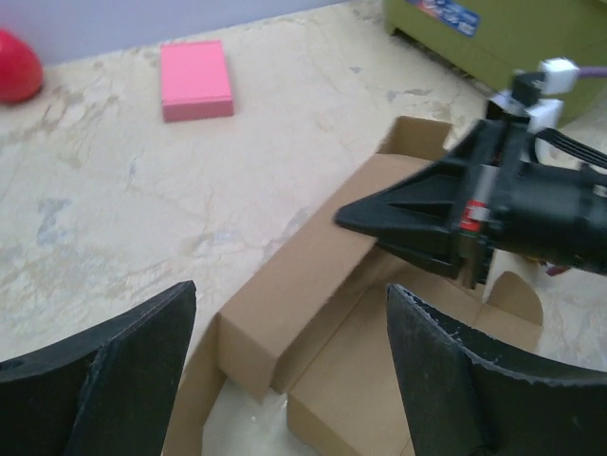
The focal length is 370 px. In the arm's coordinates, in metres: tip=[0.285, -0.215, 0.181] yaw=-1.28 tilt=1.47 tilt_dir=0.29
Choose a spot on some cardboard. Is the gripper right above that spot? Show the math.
Cardboard: pixel (300, 332)
Where the gripper would land: (288, 349)
Gap right in the picture ≈ 0.006 m
Gap up in the picture ≈ 0.010 m
Picture right, in the arm's axes = (cos(yaw), sin(yaw)) = (cos(-1.28), sin(-1.28)) = (0.287, -0.958)
Picture up, in the arm's axes = (-sin(yaw), cos(yaw)) = (0.958, 0.287)
Move = gap right × picture right + gap up × picture up = 0.006 × (0.287, -0.958) + 0.010 × (0.958, 0.287) = (0.011, -0.003) m
New position = tip + move = (0.285, -0.215) + (0.011, -0.003) = (0.296, -0.218) m
Distance to move = √(0.011² + (-0.003)²) = 0.011 m
Lined up (within 0.02 m)? 0.011 < 0.02, so yes
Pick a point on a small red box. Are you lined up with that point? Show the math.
Small red box: pixel (194, 78)
Where the gripper would land: (288, 349)
Gap right in the picture ≈ -0.126 m
Gap up in the picture ≈ 0.347 m
Picture right, in the arm's axes = (cos(yaw), sin(yaw)) = (cos(-1.28), sin(-1.28)) = (0.287, -0.958)
Picture up, in the arm's axes = (-sin(yaw), cos(yaw)) = (0.958, 0.287)
Move = gap right × picture right + gap up × picture up = -0.126 × (0.287, -0.958) + 0.347 × (0.958, 0.287) = (0.296, 0.220) m
New position = tip + move = (0.285, -0.215) + (0.296, 0.220) = (0.581, 0.005) m
Distance to move = √(0.296² + 0.220²) = 0.369 m
Lined up (within 0.02 m)? 0.369 ≥ 0.02, so no
